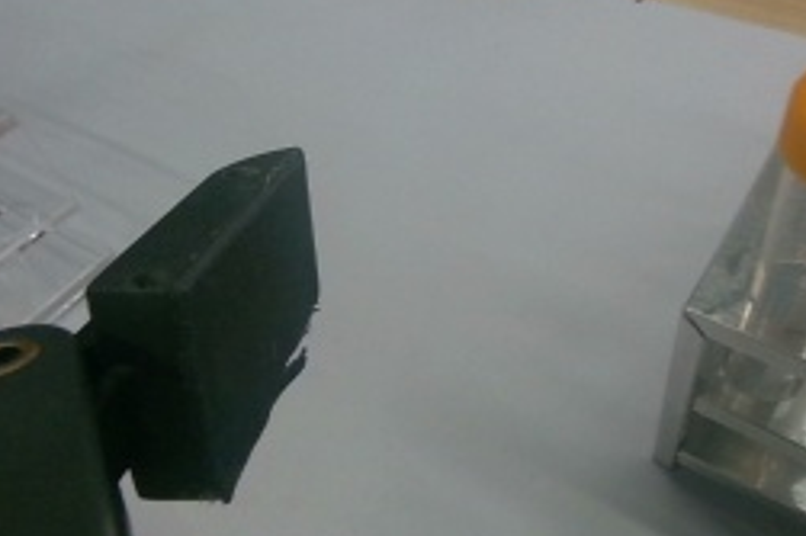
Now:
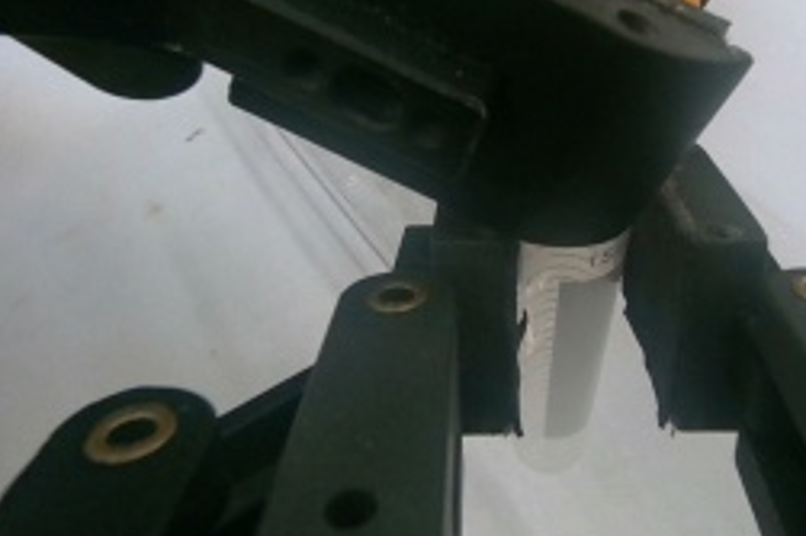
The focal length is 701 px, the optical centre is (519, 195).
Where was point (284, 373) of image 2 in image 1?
out of view
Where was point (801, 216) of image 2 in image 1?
hidden
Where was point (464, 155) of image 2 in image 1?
moved
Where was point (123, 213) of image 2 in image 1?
out of view
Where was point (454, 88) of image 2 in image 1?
out of view
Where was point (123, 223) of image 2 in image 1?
out of view
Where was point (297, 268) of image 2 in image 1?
out of view
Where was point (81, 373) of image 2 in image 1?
out of view
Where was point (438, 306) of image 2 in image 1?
on the gripper
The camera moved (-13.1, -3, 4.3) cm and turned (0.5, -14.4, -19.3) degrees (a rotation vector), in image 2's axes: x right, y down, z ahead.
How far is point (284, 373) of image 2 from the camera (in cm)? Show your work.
In image 1: out of view, so can't triangulate
Depth by eye ≈ 20.2 cm
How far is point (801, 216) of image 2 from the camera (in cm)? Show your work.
In image 1: hidden, so can't triangulate
Depth by eye ≈ 25.3 cm
